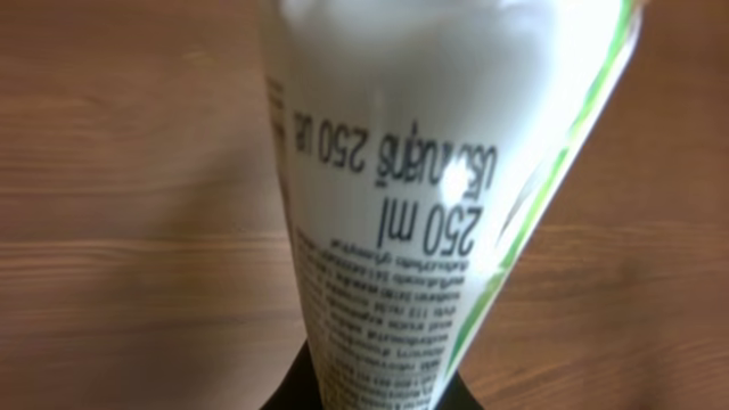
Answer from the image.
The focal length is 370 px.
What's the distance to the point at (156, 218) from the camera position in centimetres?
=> 32.0
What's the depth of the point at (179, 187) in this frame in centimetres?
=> 32.8
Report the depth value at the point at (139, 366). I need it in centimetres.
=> 30.5
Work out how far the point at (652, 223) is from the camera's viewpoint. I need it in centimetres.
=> 50.2
